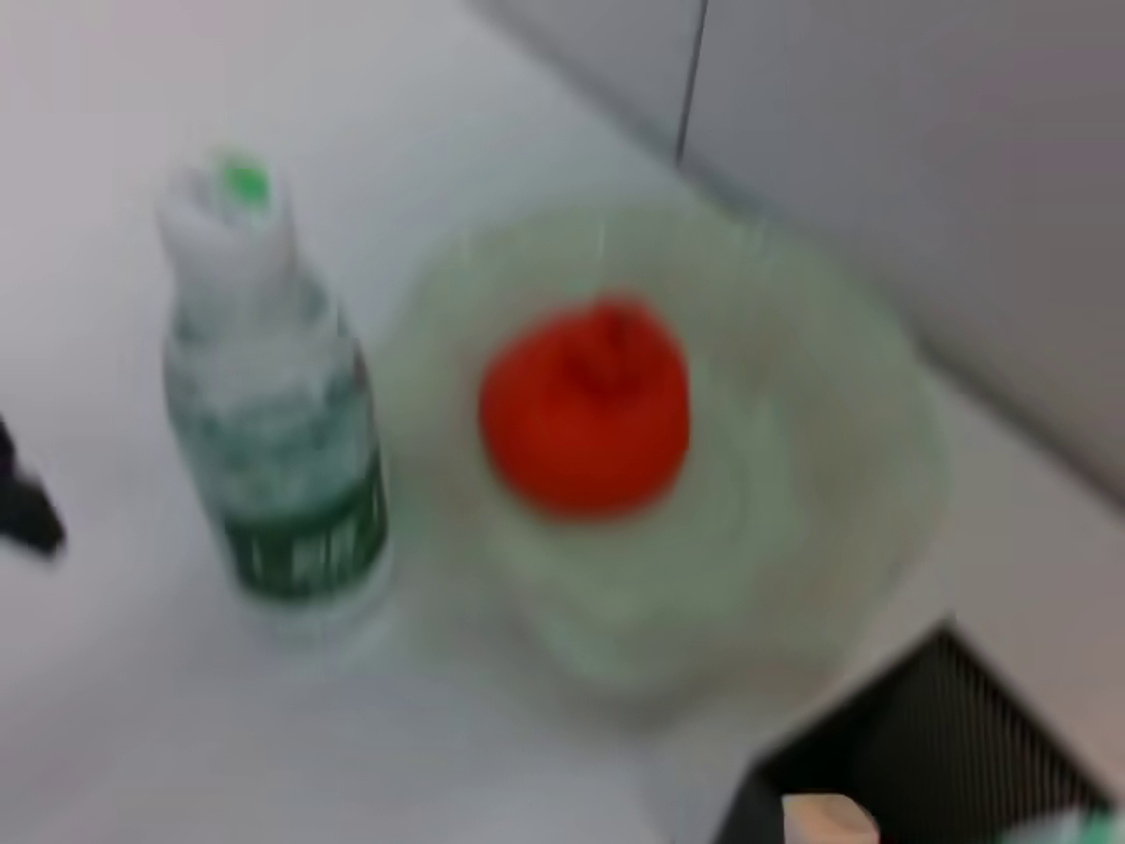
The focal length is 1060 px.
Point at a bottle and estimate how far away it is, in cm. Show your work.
Position in the image: (268, 391)
Edges: (173, 422), (362, 360)
Size in the image = √((362 − 173)² + (422 − 360)²) = 199 px
Physical size ≈ 5.6 cm
Depth = focal length × physical size ÷ size in the image = 1060 × 5.6 ÷ 199 = 29.8 cm
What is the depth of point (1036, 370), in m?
0.455
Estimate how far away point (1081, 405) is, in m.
0.446
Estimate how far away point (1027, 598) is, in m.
0.418
